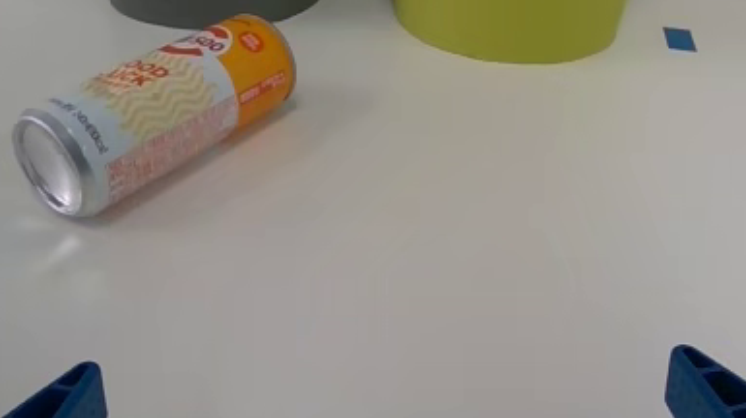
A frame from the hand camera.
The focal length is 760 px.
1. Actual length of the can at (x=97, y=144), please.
13.9 centimeters
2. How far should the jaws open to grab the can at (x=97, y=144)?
5.2 centimeters
